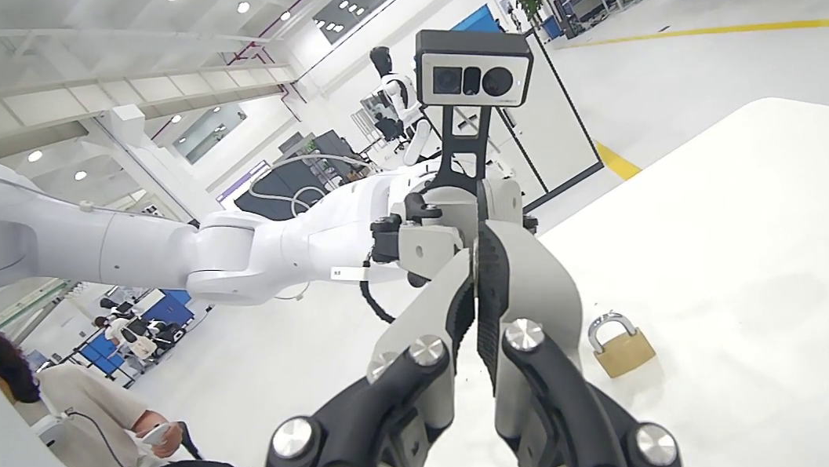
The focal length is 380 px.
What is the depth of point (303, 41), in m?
6.024
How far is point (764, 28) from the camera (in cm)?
253.2
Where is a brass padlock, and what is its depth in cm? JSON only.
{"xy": [621, 352], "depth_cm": 31.5}
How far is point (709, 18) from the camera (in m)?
3.418
